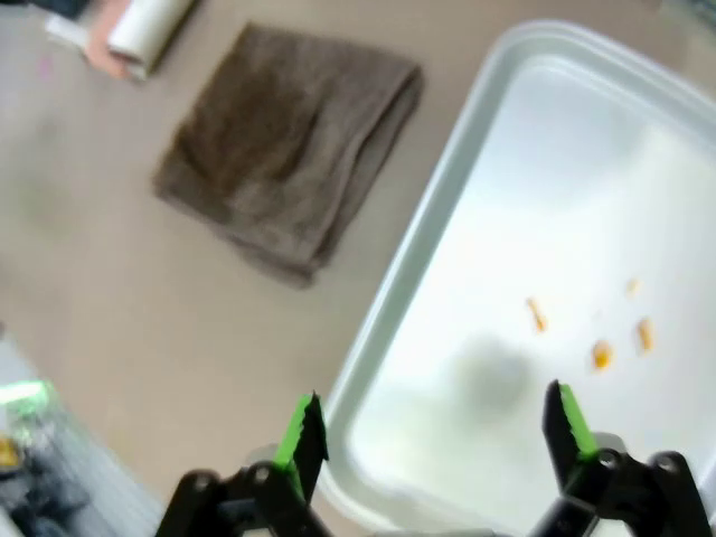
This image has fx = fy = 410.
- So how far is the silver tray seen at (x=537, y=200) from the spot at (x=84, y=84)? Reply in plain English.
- Roughly 462 mm.
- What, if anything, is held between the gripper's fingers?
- The gripper isn't holding anything.
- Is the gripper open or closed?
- Open
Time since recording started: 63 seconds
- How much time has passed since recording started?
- 63 seconds have passed since recording started.
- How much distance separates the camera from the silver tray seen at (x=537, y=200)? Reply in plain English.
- I'd estimate 232 mm.
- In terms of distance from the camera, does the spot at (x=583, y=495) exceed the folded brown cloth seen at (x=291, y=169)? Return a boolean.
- False
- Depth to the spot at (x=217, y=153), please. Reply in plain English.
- Roughly 277 mm.
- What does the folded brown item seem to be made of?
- Soft fabric, like towelling
